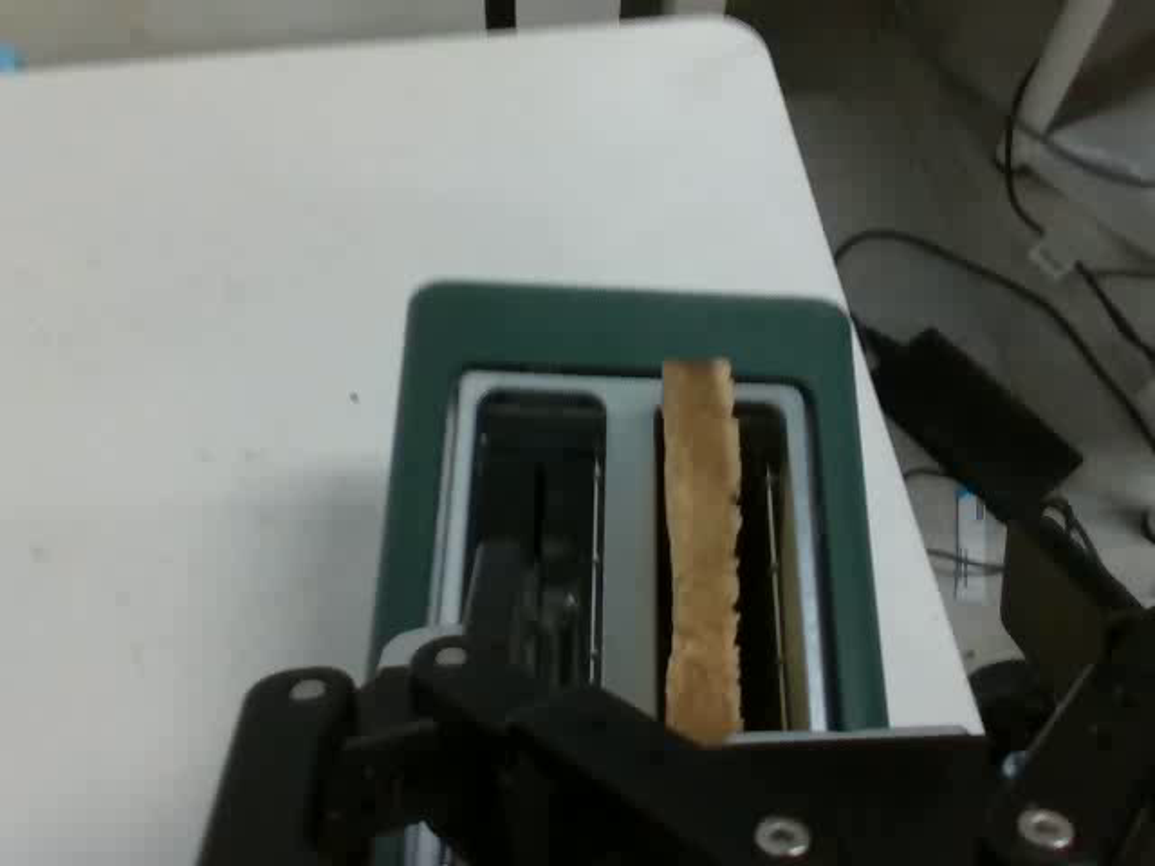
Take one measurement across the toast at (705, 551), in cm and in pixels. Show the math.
Real size ≈ 1.4 cm
Endpoints: (671, 551), (737, 551)
Apparent size = 737 - 671 = 66 px
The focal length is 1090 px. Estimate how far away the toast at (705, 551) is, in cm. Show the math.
Distance from the camera = focal length * real size / apparent size = 1090 * 1.4 / 66 = 23.1 cm
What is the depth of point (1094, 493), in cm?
115.5
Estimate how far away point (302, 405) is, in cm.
48.5
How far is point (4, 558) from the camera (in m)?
0.448
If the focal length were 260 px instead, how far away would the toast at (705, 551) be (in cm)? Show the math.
Distance from the camera = focal length * real size / apparent size = 260 * 1.4 / 66 = 5.5 cm
